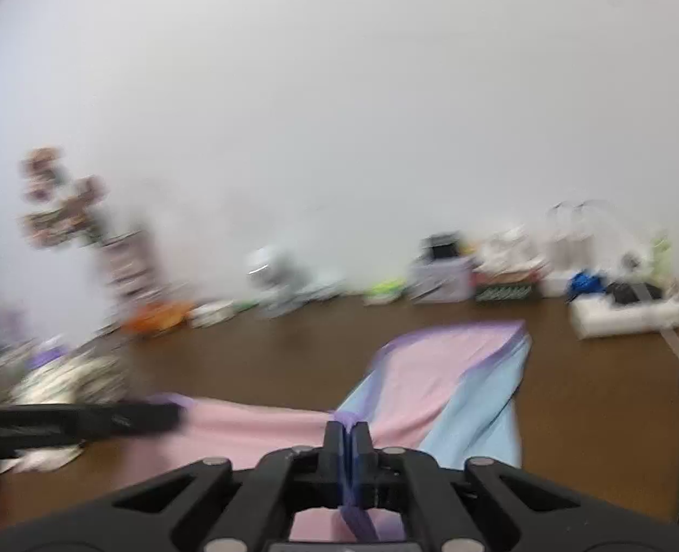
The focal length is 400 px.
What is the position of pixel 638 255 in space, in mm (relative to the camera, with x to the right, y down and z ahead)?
(454, -49, 494)

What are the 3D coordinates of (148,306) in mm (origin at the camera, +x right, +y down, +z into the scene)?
(-489, 66, 952)

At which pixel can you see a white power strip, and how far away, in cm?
(629, 315), 38.5 cm

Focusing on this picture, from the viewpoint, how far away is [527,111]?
21.19 inches

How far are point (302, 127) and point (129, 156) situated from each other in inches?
21.20

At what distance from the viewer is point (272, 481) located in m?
0.075

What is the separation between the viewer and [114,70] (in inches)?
34.61

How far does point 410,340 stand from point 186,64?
768 millimetres

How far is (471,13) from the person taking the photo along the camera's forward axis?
51.9 centimetres

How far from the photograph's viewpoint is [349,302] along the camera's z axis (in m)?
0.742

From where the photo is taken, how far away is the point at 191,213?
0.921m

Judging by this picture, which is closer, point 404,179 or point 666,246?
point 666,246

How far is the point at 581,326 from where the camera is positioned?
421mm

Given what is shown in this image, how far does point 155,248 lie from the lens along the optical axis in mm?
1018

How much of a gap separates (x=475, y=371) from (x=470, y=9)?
0.546 meters

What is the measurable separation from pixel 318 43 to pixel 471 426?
66.4cm

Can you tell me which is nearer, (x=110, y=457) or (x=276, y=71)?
(x=110, y=457)

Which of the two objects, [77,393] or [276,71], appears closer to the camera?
[77,393]
